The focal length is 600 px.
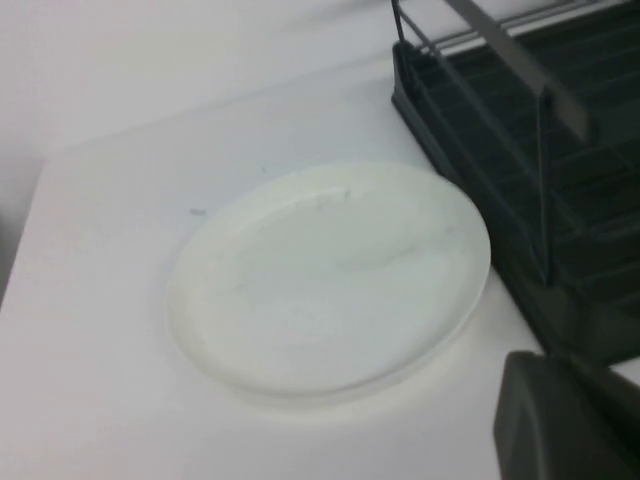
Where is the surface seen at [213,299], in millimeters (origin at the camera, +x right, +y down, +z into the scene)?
(-64, 28, 375)

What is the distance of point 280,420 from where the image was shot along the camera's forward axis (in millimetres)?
302

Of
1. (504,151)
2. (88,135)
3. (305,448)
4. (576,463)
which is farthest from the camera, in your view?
(88,135)

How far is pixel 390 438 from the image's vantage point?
0.283 metres

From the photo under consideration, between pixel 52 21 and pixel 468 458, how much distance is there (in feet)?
1.471

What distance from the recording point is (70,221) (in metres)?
0.477

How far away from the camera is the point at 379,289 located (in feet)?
1.155

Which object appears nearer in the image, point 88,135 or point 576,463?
point 576,463

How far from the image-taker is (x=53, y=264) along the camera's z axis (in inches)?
17.31

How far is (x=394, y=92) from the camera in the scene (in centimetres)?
50.1

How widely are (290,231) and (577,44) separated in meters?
0.292

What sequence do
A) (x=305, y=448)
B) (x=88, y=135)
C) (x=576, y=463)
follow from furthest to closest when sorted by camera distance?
(x=88, y=135), (x=305, y=448), (x=576, y=463)

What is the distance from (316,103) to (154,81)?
14.5 centimetres

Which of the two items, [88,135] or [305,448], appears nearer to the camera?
[305,448]

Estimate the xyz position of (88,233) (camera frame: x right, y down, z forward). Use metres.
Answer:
(-0.172, -0.015, 0.460)

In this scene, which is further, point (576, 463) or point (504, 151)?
point (504, 151)

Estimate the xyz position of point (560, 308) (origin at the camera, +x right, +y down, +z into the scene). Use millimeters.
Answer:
(115, 26, 289)

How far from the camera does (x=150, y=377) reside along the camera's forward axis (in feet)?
1.116

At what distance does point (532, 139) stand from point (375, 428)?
0.242 m

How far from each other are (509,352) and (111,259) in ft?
0.902

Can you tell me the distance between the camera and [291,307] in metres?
0.356

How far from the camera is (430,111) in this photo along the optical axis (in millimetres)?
450

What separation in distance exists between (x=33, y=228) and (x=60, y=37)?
15.8cm
